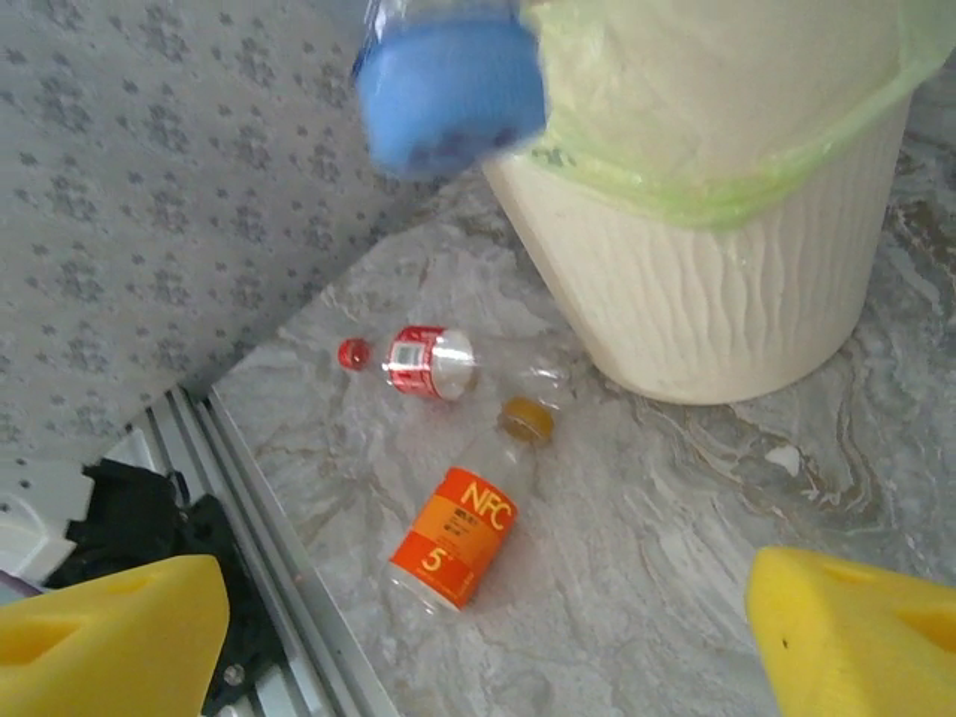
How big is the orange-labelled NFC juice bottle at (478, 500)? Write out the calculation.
Actual size ≈ 15.5 cm
Opposite edges: (419, 596), (539, 403)
Size in the image = sqrt((539 - 419)^2 + (596 - 403)^2) = 227 px
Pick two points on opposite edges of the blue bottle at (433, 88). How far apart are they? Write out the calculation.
Actual size ≈ 3.1 cm
Opposite edges: (357, 88), (542, 88)
Size in the image = 542 - 357 = 185 px
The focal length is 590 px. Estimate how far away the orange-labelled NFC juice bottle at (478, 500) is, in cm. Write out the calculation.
Distance = focal length * actual size / size in the image = 590 * 15.5 / 227 = 40.3 cm
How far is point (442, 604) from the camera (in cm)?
39.3
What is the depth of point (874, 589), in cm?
7.4
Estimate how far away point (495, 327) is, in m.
0.553
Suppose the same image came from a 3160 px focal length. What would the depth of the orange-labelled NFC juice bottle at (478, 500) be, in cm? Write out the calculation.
Distance = focal length * actual size / size in the image = 3160 * 15.5 / 227 = 215.8 cm
